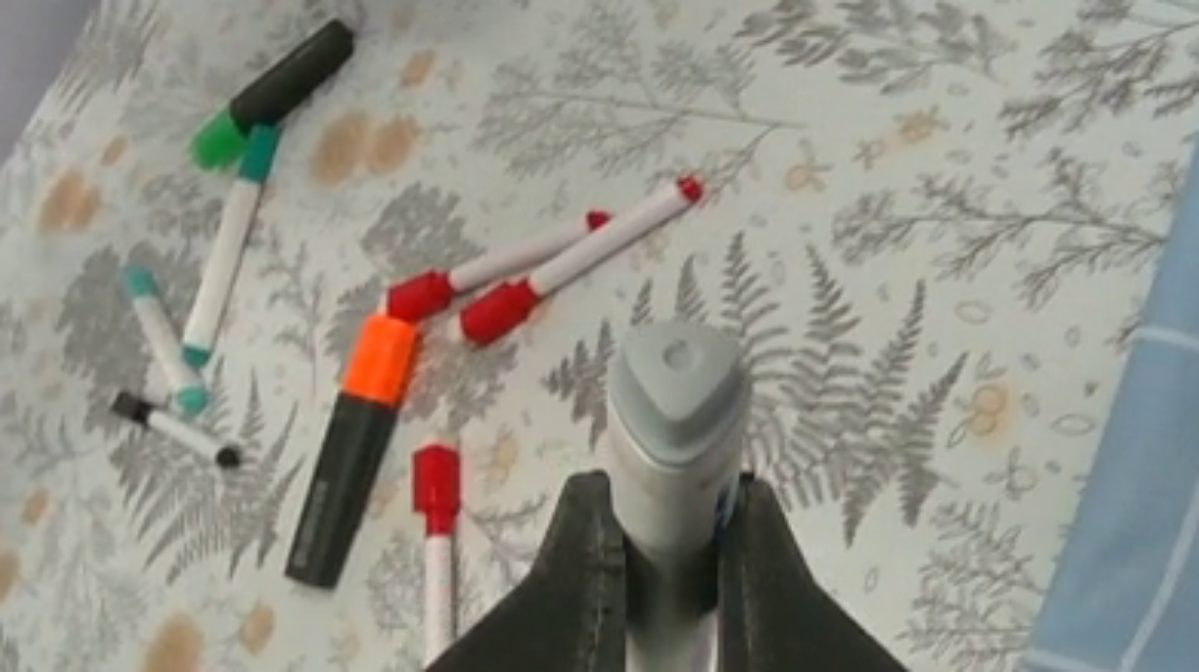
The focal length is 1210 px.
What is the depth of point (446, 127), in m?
0.513
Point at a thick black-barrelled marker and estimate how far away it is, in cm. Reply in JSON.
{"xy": [381, 357], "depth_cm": 45.9}
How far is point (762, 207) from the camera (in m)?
0.392
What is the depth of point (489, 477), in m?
0.423
